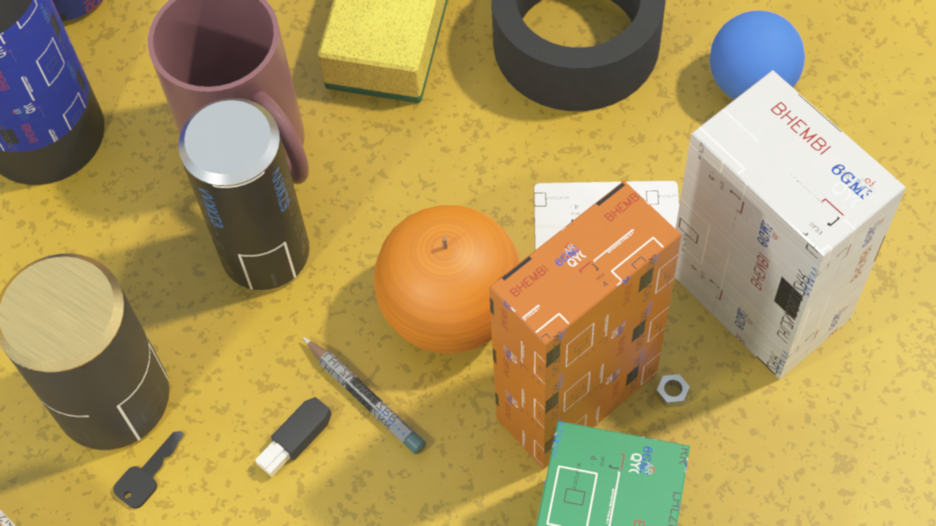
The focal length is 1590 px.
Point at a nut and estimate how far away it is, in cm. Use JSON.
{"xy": [673, 382], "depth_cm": 89.8}
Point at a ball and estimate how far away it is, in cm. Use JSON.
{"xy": [755, 52], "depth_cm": 93.7}
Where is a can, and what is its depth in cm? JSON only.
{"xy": [245, 192], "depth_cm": 83.1}
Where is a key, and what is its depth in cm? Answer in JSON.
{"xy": [145, 475], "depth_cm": 88.6}
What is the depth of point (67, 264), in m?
0.813
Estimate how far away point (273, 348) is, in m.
0.921
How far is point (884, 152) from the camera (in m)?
0.965
